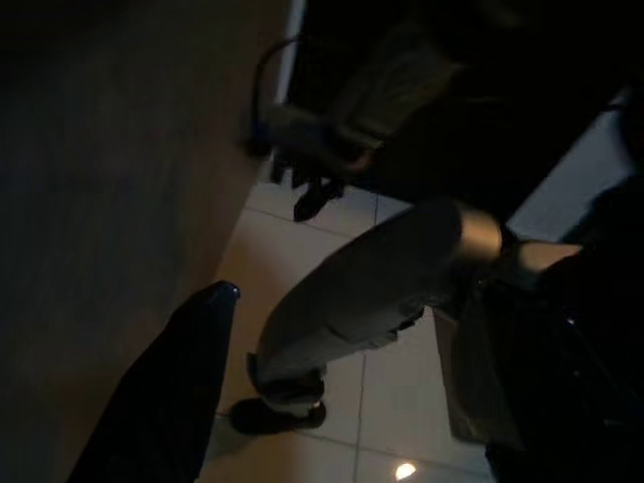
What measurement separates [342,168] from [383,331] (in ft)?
0.550

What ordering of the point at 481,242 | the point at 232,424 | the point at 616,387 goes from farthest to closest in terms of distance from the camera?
the point at 232,424 > the point at 481,242 > the point at 616,387

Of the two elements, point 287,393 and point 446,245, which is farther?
point 287,393

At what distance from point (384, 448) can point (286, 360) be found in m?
0.516

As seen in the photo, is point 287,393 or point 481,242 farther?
point 287,393

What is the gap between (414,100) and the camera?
348 mm

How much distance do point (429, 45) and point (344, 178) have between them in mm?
162

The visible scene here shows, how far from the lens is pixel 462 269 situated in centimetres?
28.3

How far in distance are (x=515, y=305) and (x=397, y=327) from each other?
27.3 centimetres

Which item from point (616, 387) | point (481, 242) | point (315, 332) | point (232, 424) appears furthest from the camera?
point (232, 424)

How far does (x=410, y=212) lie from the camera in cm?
32.6

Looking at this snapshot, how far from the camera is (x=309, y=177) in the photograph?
1.443 ft

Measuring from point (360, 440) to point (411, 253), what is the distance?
658 mm

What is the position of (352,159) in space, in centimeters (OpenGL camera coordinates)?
(2.6, 7.9, -41.4)

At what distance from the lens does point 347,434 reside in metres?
0.829

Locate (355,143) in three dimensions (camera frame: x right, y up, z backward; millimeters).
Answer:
(28, 92, -401)

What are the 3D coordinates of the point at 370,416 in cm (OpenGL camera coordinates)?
(9.4, -38.1, -86.3)

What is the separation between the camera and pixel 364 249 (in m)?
0.347

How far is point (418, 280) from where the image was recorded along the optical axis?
30.3 centimetres

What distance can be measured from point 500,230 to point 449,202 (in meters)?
0.045

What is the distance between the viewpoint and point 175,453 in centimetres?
7.6

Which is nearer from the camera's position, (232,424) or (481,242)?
(481,242)

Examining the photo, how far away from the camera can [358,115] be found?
373mm
